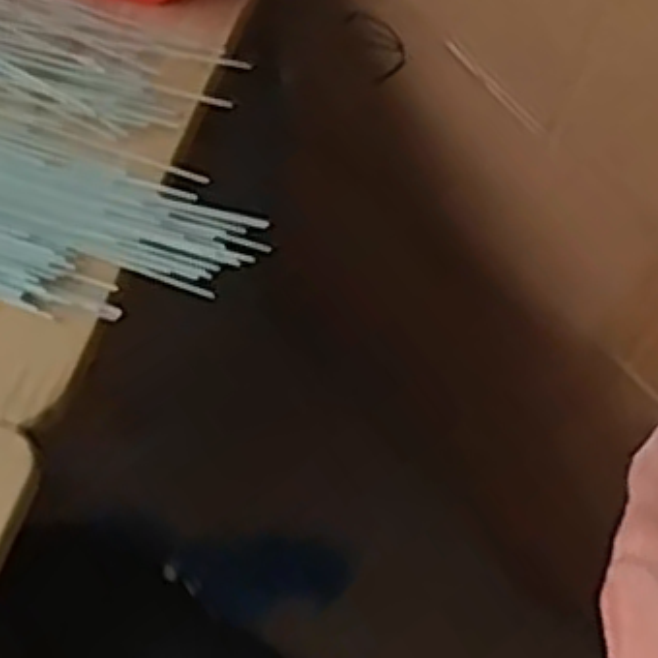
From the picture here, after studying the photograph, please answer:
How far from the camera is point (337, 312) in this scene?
1012 mm

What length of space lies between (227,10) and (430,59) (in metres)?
0.11

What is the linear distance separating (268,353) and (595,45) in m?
0.54

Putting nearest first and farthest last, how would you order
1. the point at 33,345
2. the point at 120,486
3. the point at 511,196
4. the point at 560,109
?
the point at 33,345 < the point at 560,109 < the point at 511,196 < the point at 120,486

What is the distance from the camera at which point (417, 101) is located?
64.6 cm

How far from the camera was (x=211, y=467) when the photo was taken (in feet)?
3.24

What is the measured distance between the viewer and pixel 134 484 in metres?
0.97

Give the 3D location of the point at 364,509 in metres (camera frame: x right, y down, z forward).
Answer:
(0.030, 0.150, 1.008)

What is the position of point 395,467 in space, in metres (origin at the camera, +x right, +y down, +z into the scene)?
(0.056, 0.116, 1.014)

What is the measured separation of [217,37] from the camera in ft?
1.93

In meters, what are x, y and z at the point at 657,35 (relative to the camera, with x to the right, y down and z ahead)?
(0.137, -0.122, 0.488)

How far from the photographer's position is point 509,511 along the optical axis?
39.52 inches

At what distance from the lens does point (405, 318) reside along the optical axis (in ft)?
3.34

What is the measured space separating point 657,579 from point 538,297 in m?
0.36

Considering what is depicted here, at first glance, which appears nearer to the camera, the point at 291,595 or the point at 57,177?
the point at 57,177

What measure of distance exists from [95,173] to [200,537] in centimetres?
49.6

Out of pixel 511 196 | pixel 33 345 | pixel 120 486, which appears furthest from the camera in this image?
pixel 120 486

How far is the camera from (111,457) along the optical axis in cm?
96.5

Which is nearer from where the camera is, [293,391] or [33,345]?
[33,345]

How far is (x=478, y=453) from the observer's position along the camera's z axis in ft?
3.33

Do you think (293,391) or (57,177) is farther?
(293,391)

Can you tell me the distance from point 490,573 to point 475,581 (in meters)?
0.01

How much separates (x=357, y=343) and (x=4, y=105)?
1.672ft
